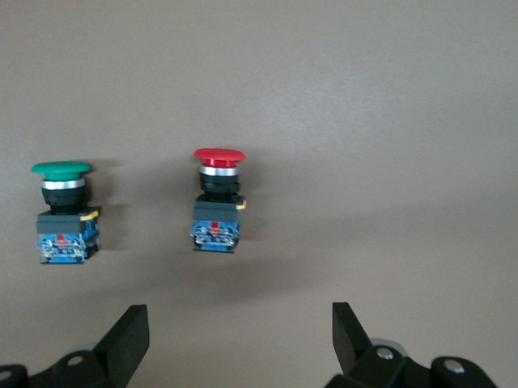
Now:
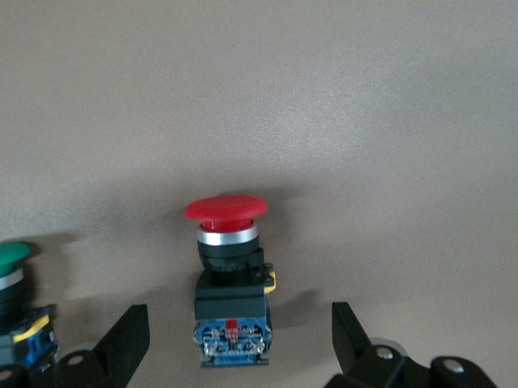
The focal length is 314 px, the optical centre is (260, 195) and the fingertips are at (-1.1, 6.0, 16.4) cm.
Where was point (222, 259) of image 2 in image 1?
[213, 183]
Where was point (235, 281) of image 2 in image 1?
[220, 199]
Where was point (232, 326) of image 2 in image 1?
[215, 226]
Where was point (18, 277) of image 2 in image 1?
[82, 183]
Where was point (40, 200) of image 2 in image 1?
[98, 136]
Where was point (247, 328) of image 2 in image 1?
[223, 229]
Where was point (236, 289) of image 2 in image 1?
[220, 204]
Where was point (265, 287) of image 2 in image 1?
[237, 205]
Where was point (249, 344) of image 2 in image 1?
[224, 239]
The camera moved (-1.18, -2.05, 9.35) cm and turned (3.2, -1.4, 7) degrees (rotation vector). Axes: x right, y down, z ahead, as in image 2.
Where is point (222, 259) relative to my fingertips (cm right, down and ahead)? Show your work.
Match in image 1: (213, 183)
Lens distortion: small
Corrected for the turn = (213, 183) rotated by (-3.2, 1.4, -7) degrees = (221, 206)
Parallax in y = 206 - 259 = -53 px
Pixels from centre = 206 - 195 = 11 px
Depth = (focal length × move down - pixels from centre × move ahead) / parallax = (314 × (-2.05) - 11 × 9.35) / (-53) = (-643.7 - 102.85) / (-53) = -746.55 / (-53) = 14.1 cm
Right of the camera = (x - centre x) × depth / focal length = (222 - 260) × 14.1 / 314 = -1.7 cm
Down from the camera = (y - centre y) × depth / focal length = (259 - 195) × 14.1 / 314 = 2.9 cm
From the fingertips = (right, down, depth) - fingertips = (-1.7, 2.9, 14.1) - (-1.1, 6.0, 16.4) = (-0.6, -3.1, -2.3) cm
Between the fingers? no
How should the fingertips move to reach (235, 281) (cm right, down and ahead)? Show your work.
Match in image 1: (220, 199)
Lens distortion: small
Corrected for the turn = (220, 199) rotated by (-3.2, 1.4, -7) degrees = (230, 221)
Parallax in y = 221 - 281 = -60 px
Pixels from centre = 221 - 195 = 26 px
Depth = (focal length × move down - pixels from centre × move ahead) / parallax = (314 × (-2.05) - 26 × 9.35) / (-60) = (-643.7 - 243.1) / (-60) = -886.8 / (-60) = 14.8 cm
Right of the camera = (x - centre x) × depth / focal length = (235 - 260) × 14.8 / 314 = -1.2 cm
Down from the camera = (y - centre y) × depth / focal length = (281 - 195) × 14.8 / 314 = 4.1 cm
From the fingertips = (right, down, depth) - fingertips = (-1.2, 4.1, 14.8) - (-1.1, 6.0, 16.4) = (-0.1, -1.9, -1.6) cm
Between the fingers? no
